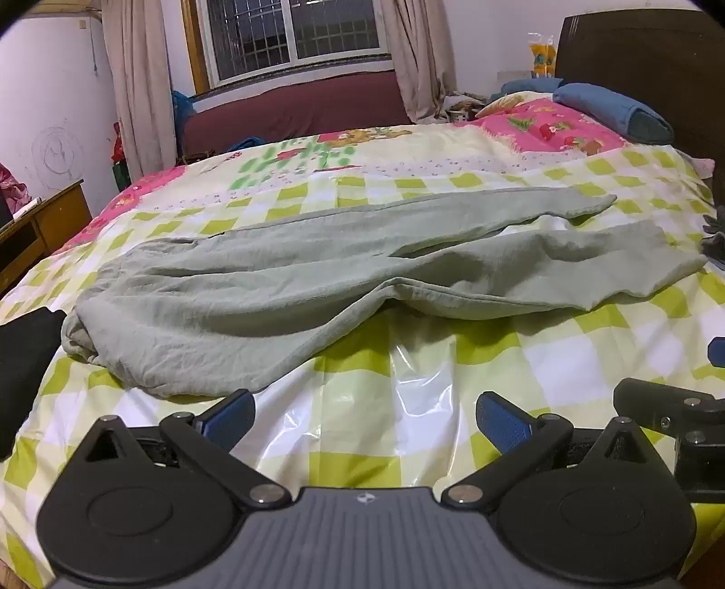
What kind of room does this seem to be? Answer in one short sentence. It seems to be a bedroom.
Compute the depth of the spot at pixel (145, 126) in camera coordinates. 1.750 m
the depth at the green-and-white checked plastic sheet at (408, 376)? 0.219 m
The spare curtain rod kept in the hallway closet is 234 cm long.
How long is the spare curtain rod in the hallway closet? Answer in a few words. 234 cm
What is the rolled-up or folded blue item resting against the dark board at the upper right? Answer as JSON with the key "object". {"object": "pillow or folded bedding"}
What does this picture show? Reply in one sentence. A robot gripper is held over a bed with a checked cover, on which a crumpled grey cloth is lying, with a curtained window in the background.
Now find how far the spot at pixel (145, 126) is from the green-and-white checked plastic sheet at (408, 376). 2.619 m
